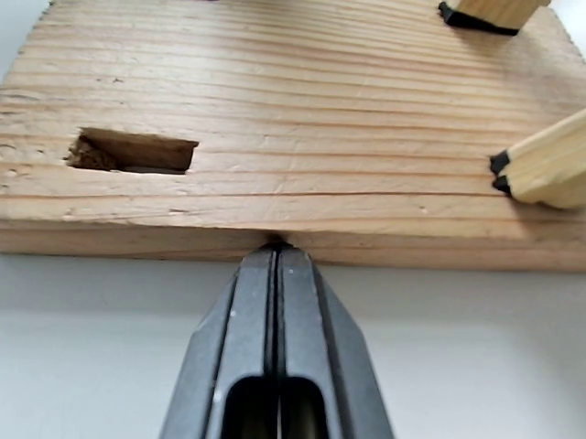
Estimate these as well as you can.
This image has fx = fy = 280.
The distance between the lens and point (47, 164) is 89mm.
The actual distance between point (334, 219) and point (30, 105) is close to 115mm.
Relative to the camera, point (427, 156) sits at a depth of 111mm.
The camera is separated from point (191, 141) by 100mm.
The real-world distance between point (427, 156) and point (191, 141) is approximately 91mm.
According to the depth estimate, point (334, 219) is 92mm from the camera.
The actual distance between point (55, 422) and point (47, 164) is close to 80mm.
